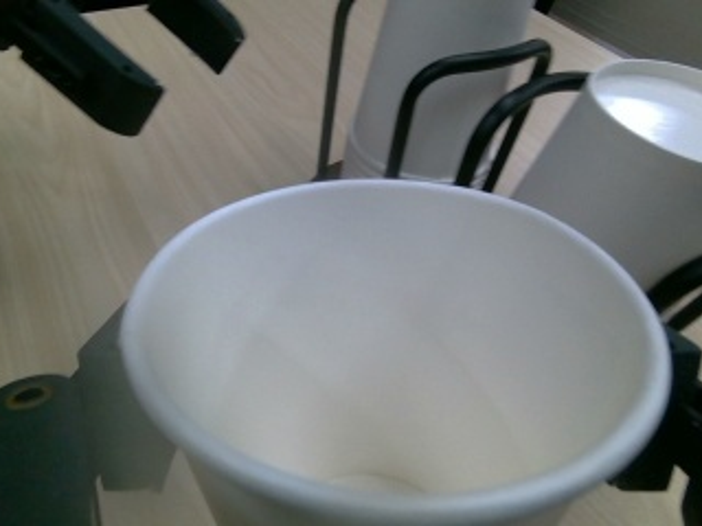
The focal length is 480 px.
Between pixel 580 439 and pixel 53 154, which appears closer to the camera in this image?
pixel 580 439

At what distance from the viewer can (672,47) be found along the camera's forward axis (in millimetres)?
1441

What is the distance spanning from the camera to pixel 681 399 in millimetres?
70

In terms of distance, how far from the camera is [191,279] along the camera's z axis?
0.08 metres

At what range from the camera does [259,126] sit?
34.5 cm

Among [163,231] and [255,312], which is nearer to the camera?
[255,312]

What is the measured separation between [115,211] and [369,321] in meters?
0.23

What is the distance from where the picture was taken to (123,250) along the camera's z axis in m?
0.26

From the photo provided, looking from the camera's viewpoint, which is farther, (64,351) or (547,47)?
(64,351)

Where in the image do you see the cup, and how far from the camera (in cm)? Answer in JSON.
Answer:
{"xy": [395, 351], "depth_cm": 10.2}

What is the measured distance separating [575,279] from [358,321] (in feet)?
0.14

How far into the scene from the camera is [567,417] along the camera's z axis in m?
0.08

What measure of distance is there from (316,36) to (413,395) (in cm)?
42.5

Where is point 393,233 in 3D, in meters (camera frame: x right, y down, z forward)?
(0.008, -0.006, 0.094)

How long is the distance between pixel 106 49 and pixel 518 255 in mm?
128

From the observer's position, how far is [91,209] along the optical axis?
0.27 metres

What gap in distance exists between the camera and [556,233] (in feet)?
0.27

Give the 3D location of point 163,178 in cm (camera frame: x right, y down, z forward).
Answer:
(-12.0, -5.4, 29.7)
